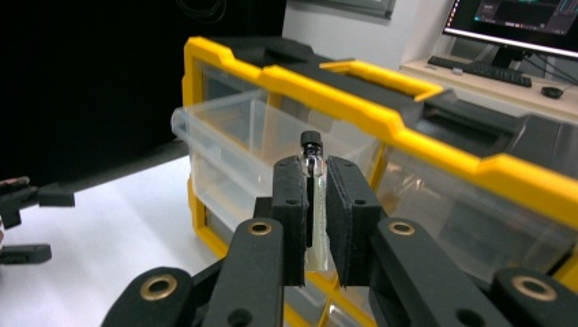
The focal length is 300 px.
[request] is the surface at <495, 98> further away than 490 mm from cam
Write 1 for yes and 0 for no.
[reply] 1
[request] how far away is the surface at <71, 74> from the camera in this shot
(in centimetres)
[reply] 119 cm
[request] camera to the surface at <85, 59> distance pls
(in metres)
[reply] 1.19 m
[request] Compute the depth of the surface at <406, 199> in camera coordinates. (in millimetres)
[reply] 222 mm
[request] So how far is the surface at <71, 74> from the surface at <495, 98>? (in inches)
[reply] 66 in
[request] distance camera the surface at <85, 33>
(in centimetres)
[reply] 115 cm
